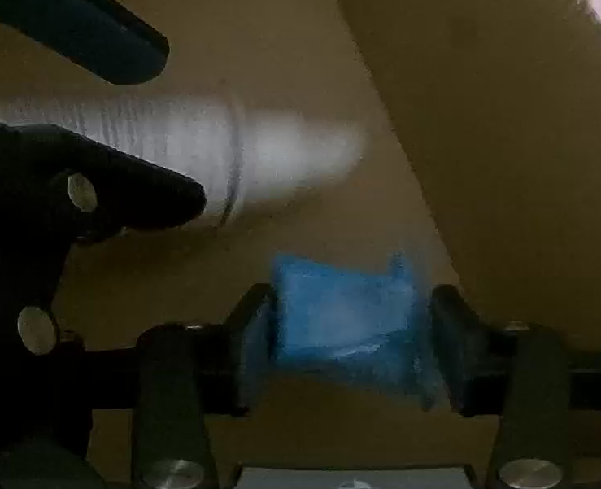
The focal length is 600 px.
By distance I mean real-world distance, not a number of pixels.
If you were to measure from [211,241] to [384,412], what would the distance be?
8.3 centimetres

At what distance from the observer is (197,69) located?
22.2 cm

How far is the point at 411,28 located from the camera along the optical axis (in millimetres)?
201

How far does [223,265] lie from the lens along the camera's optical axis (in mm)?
204

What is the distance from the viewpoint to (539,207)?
16.9cm

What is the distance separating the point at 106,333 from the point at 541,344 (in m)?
0.14

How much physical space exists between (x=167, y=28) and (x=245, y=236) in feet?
0.29

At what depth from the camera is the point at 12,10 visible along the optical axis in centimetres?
10.9

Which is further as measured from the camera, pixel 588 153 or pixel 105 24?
pixel 588 153

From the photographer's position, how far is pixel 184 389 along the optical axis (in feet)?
0.26

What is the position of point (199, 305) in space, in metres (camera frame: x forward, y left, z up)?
(0.198, 0.033, -0.020)

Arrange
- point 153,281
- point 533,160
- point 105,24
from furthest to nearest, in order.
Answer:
1. point 153,281
2. point 533,160
3. point 105,24

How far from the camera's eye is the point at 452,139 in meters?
0.20

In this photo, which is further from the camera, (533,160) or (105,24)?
(533,160)

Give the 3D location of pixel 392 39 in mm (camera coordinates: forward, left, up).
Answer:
(215, -34, 76)

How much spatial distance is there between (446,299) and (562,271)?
64 millimetres

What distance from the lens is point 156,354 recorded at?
0.289ft

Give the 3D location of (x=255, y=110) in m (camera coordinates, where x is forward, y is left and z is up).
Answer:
(0.219, 0.017, 0.049)

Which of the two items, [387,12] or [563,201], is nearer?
[563,201]

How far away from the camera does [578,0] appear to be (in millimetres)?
134

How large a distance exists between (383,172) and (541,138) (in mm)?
77

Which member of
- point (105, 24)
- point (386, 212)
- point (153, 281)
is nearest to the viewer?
point (105, 24)

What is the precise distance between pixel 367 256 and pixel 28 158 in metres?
0.15
